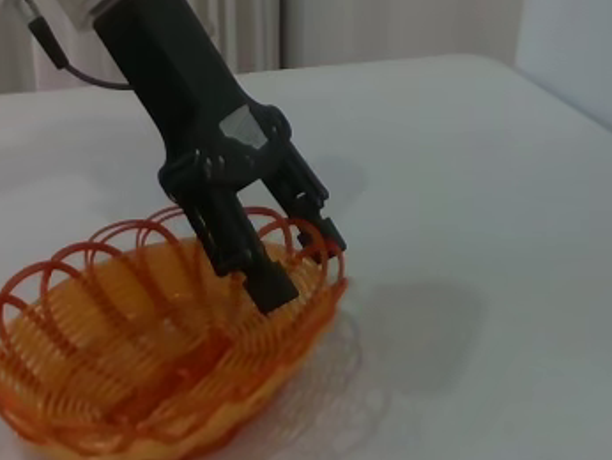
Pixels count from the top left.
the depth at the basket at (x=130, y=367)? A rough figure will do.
Roughly 46 cm from the viewpoint.
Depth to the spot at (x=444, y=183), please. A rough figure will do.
Looks like 65 cm.
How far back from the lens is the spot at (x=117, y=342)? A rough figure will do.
It's about 47 cm away.
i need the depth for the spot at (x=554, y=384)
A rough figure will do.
Roughly 45 cm.
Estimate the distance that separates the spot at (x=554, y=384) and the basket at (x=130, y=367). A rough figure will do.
It comes to 18 cm.
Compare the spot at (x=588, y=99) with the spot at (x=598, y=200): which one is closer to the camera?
The spot at (x=598, y=200), I think.
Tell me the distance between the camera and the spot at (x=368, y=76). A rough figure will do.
That's 82 cm.
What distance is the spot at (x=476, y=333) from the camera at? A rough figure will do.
Somewhere near 49 cm.
